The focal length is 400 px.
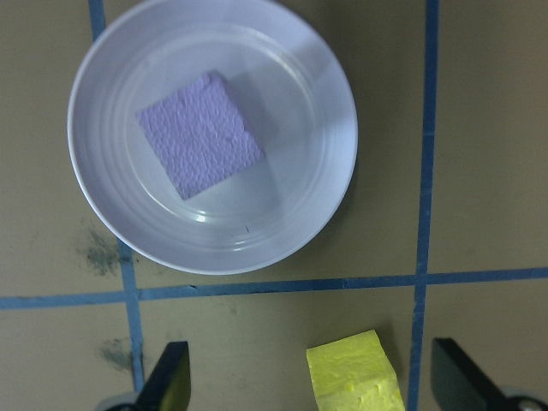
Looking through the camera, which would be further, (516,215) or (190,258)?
(516,215)

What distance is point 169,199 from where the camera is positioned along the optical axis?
0.987ft

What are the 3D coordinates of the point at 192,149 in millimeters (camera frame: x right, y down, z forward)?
(-51, -31, 231)

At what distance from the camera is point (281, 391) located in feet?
1.140

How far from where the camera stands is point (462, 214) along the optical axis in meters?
0.322

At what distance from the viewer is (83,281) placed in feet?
1.035

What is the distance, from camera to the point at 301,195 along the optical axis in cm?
30.2

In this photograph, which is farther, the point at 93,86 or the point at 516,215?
the point at 516,215

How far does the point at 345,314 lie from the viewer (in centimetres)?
33.5

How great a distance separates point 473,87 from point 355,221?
0.135 metres

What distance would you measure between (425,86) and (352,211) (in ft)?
0.362

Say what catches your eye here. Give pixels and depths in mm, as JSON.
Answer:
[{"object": "purple block", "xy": [200, 145], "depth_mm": 231}, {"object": "plate", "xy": [318, 196], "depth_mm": 296}]

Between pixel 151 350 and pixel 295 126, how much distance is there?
220 mm

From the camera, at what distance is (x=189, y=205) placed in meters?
0.303

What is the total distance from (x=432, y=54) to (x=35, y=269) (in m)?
0.347

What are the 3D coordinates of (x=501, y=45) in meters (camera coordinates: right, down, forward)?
(0.167, -0.118, 0.295)

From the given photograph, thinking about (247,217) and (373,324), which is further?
(373,324)

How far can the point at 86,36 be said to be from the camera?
0.912ft
